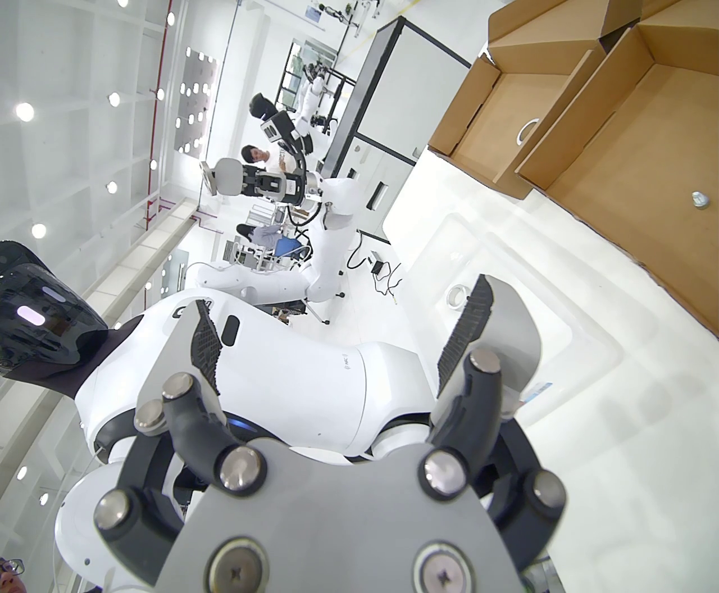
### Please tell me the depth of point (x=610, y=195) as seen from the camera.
1 ft

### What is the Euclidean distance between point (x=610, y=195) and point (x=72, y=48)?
19 ft

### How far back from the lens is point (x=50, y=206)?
12 ft

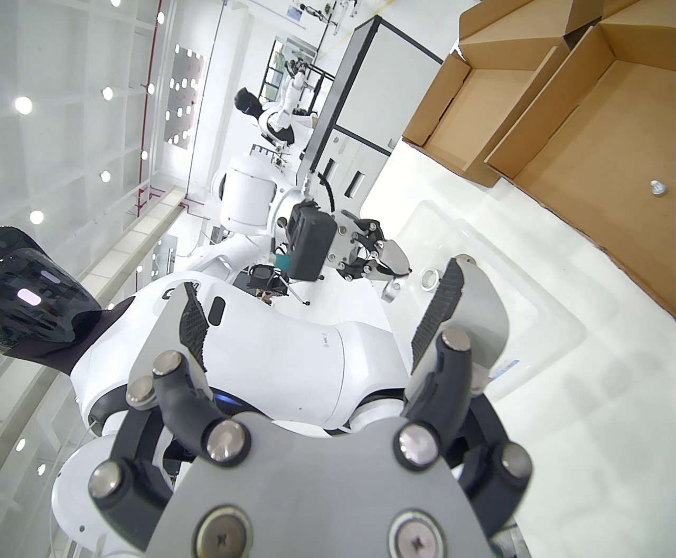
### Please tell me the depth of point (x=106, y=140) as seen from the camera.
14 ft

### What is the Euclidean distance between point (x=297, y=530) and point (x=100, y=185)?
21 ft

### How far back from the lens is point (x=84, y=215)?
15 ft

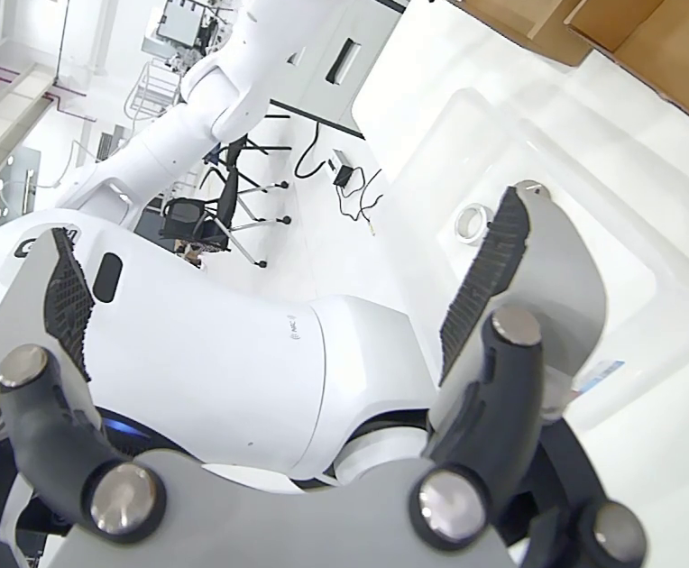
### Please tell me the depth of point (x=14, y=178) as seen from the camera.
17 ft

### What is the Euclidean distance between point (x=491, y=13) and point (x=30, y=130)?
21 ft

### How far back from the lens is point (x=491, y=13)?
2 ft

